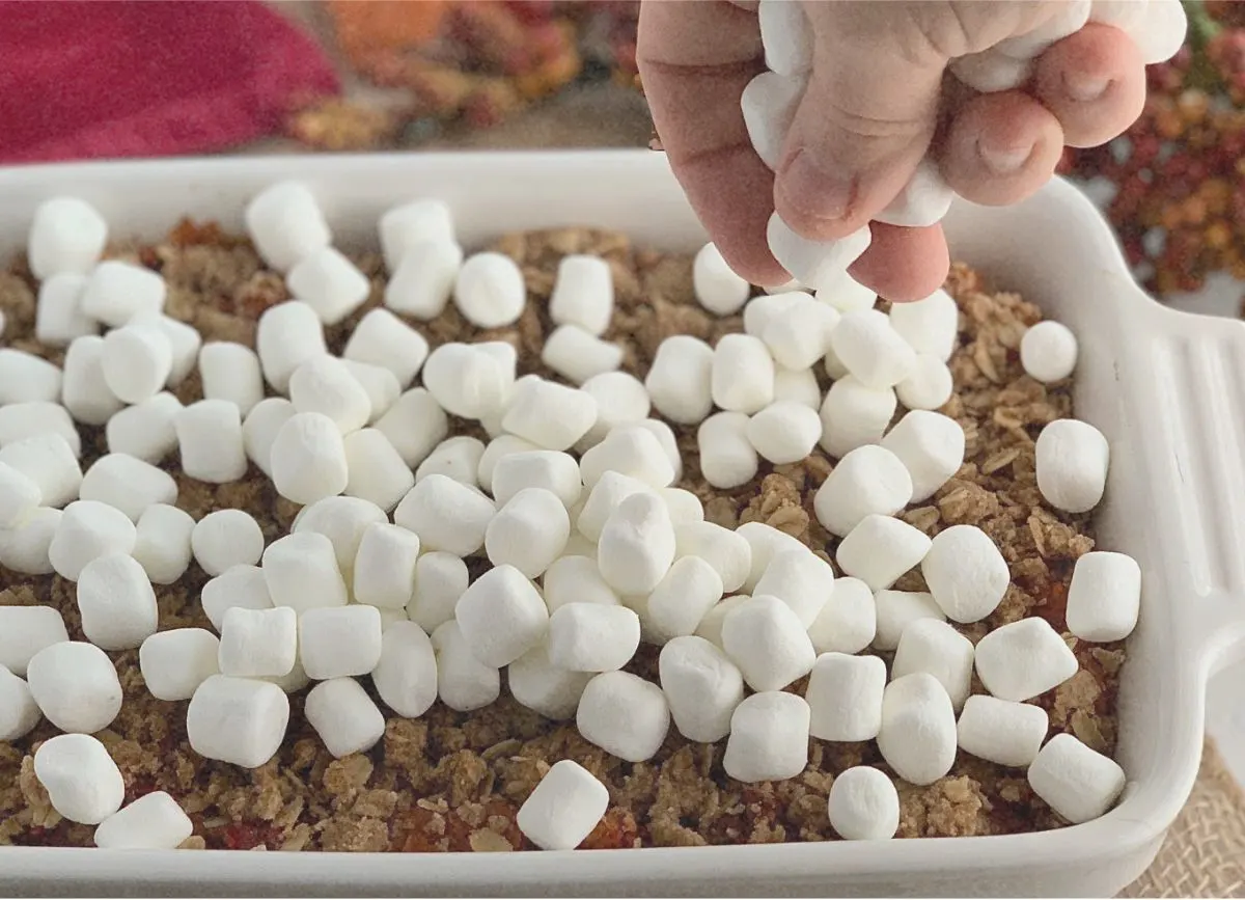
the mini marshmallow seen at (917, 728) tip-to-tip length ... 15 mm.
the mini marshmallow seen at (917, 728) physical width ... 10 mm.
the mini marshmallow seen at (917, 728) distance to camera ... 277 mm.
